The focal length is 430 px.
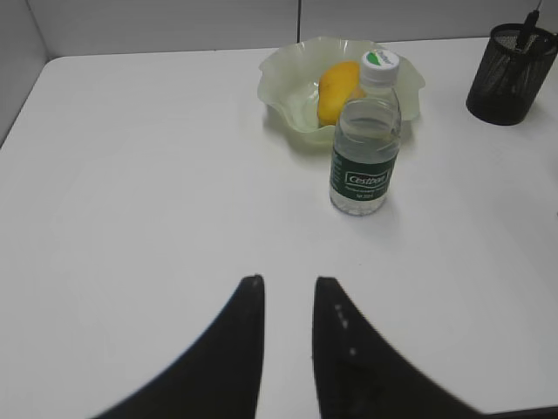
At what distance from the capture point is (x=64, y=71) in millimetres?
653

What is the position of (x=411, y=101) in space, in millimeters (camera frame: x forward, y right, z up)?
(530, 164, 114)

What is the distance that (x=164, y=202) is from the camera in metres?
0.47

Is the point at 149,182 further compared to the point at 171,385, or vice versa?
the point at 149,182

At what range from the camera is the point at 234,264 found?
418 millimetres

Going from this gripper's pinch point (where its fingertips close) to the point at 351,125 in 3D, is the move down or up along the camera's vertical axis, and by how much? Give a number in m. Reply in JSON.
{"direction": "up", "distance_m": 0.094}

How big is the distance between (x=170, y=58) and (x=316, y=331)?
2.132ft

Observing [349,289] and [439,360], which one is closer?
[439,360]

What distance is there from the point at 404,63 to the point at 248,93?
21.6 cm

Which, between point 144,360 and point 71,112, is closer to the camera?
point 144,360

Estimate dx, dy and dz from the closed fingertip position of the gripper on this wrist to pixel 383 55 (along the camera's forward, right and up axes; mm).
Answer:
(231, 83, 145)

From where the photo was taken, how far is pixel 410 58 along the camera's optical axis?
2.240 feet

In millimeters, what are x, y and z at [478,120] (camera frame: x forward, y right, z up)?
(572, 264, 97)

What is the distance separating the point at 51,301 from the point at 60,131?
254mm

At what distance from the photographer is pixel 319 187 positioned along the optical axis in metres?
0.49

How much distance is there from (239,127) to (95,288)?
266 mm

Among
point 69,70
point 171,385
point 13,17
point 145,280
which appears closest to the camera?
point 171,385

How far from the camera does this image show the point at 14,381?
344 millimetres

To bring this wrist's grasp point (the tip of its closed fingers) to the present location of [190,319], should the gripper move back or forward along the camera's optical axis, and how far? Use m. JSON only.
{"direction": "forward", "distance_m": 0.259}

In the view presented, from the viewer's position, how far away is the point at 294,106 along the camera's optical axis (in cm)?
59.2

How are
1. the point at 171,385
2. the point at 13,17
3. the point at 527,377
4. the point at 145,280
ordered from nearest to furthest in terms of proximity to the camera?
the point at 171,385 < the point at 527,377 < the point at 145,280 < the point at 13,17

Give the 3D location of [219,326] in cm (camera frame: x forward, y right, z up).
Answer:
(9.0, -1.2, -2.8)

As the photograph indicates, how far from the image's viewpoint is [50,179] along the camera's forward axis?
497 millimetres

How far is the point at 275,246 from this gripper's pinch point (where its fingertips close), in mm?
313

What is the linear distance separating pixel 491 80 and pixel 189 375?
1.868 feet

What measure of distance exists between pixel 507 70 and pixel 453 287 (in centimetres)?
28.2

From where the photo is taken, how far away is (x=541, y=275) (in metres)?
0.41
